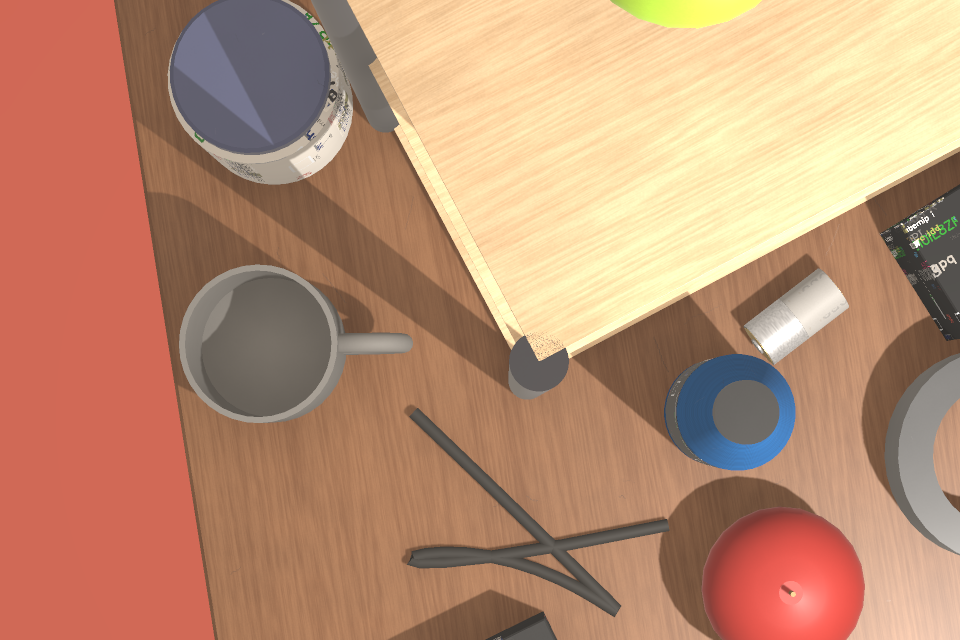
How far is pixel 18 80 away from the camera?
84.05 inches

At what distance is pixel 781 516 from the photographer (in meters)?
1.316

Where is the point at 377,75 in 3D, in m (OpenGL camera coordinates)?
(-0.044, 0.105, -1.123)

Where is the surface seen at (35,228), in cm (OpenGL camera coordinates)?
(-36.4, 7.5, -213.0)

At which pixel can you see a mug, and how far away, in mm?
(269, 344), 1374 mm

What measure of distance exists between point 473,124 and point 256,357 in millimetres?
524

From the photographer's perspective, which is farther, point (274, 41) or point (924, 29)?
point (274, 41)

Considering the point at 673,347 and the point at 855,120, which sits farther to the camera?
the point at 673,347

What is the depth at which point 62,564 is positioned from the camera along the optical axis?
212.0cm

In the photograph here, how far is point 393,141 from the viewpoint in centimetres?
138.1

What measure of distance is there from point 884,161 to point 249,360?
572 mm

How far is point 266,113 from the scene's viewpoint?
4.068ft

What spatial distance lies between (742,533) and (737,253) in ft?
1.535

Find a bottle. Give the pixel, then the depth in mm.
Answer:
(730,412), 1204 mm

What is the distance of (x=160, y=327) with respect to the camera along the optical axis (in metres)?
2.126

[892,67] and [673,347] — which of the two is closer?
[892,67]

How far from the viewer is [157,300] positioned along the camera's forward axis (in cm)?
212.7

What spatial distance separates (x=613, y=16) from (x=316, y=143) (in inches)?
16.89

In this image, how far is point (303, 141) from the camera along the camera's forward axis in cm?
125.7
